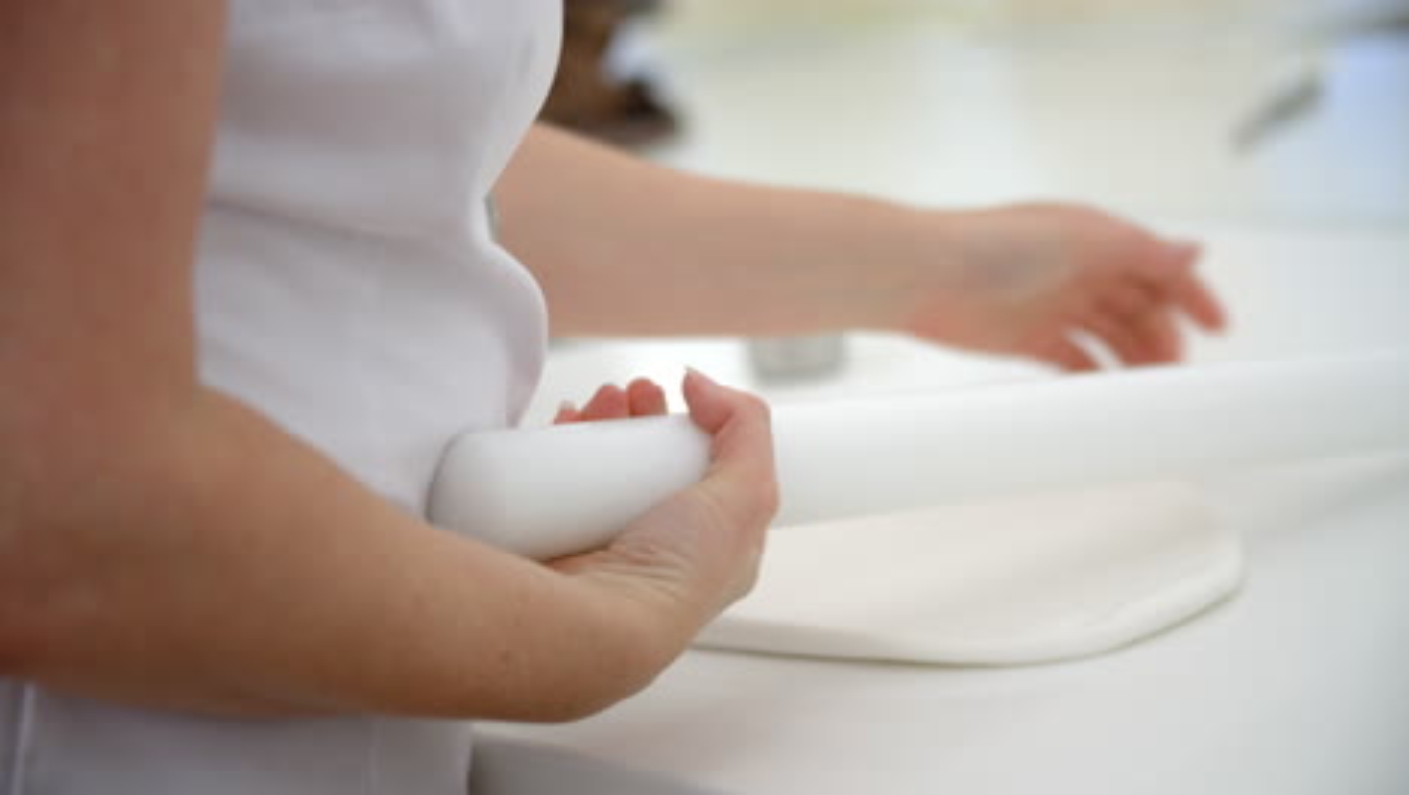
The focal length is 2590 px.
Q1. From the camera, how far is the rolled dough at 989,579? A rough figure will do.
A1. About 43 inches.

